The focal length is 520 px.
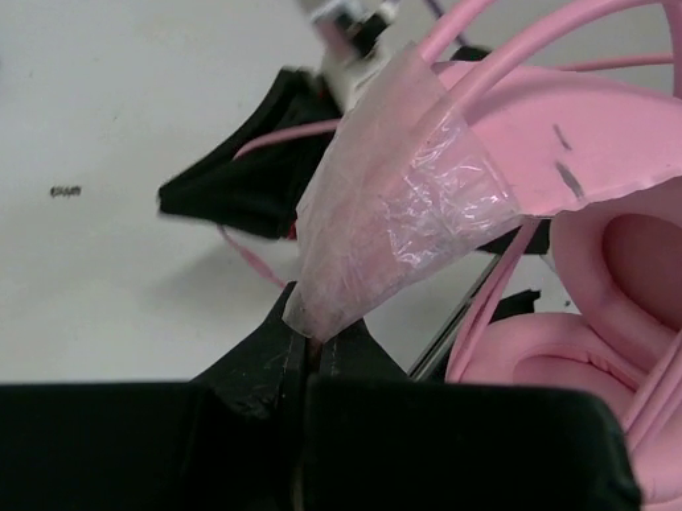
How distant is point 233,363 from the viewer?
3.45 inches

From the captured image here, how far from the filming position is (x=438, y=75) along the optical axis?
0.11 meters

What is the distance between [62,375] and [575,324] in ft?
1.32

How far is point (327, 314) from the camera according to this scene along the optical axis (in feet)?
0.34

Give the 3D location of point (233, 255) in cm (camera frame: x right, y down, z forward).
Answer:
(-11.9, 0.0, 57.6)

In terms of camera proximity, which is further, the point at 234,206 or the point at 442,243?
the point at 234,206

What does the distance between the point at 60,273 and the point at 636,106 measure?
48.4cm

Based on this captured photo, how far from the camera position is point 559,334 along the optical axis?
0.753ft

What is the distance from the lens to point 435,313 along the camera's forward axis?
69.2 centimetres

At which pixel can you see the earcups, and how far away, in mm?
(661, 255), 186 mm

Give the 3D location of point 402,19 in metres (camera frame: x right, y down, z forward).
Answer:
(0.098, -0.377, 0.812)

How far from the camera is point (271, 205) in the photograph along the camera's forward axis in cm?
34.4

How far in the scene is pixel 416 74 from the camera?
0.10 m

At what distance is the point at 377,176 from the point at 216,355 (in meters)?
0.45

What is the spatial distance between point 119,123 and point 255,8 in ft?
1.14

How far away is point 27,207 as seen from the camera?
48.5 cm

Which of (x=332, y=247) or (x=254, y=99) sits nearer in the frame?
(x=332, y=247)

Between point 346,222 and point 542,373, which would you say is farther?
point 542,373
